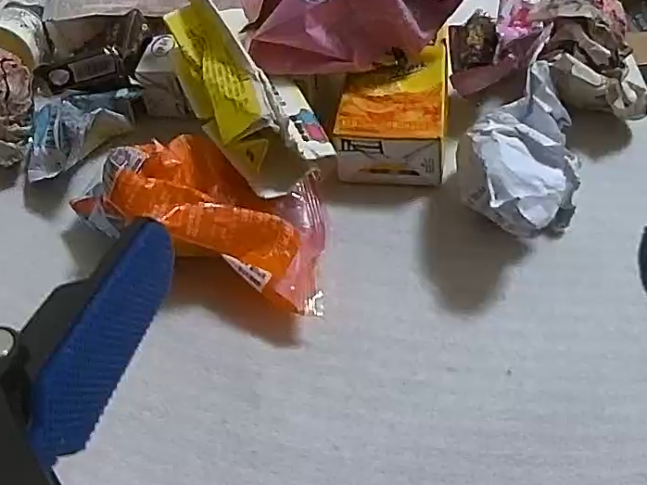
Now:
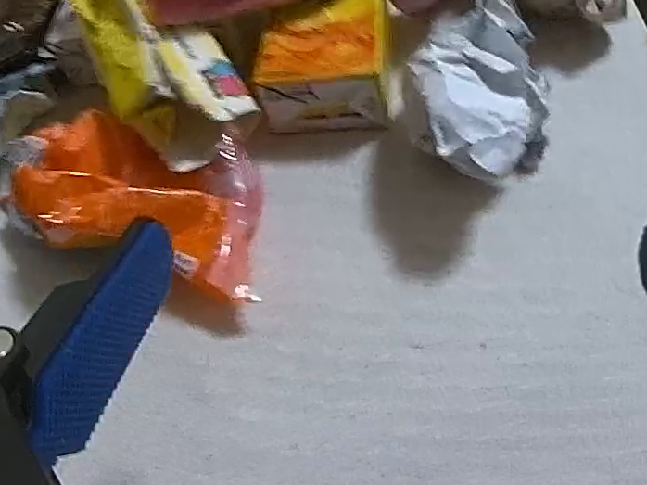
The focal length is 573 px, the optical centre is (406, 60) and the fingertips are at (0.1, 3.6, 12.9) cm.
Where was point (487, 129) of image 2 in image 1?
[531, 189]
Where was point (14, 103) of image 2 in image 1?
[97, 119]
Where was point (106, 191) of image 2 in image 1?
[196, 203]
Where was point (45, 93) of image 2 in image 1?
[126, 116]
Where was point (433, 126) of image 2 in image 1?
[487, 183]
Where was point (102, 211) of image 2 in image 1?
[191, 221]
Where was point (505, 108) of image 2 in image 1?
[546, 176]
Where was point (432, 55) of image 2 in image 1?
[489, 127]
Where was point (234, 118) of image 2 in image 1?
[318, 159]
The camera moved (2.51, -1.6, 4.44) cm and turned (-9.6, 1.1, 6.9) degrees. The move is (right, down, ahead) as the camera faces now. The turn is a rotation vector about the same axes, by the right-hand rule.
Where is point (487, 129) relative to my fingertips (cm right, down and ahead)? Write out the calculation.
In image 1: (531, 189)
Lens distortion: too large to triangulate
Depth by eye ≈ 20.9 cm
Right of the camera = (x - centre x) · depth / focal length = (487 - 406) · 20.9 / 573 = 3.0 cm
Down from the camera = (y - centre y) · depth / focal length = (129 - 60) · 20.9 / 573 = 2.5 cm
Offset = (right, down, depth) - fingertips = (3.0, 2.5, 20.9) - (0.1, 3.6, 12.9) = (2.9, -1.1, 8.0) cm
Would the fingertips close on that exact spot? no
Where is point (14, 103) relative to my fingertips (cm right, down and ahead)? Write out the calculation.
In image 1: (97, 119)
Lens distortion: too large to triangulate
Depth by eye ≈ 24.6 cm
Right of the camera ≈ -20.4 cm
Down from the camera ≈ 2.2 cm
Offset = (right, down, depth) - fingertips = (-20.4, 2.2, 24.6) - (0.1, 3.6, 12.9) = (-20.5, -1.4, 11.7) cm
Would the fingertips close on that exact spot? no
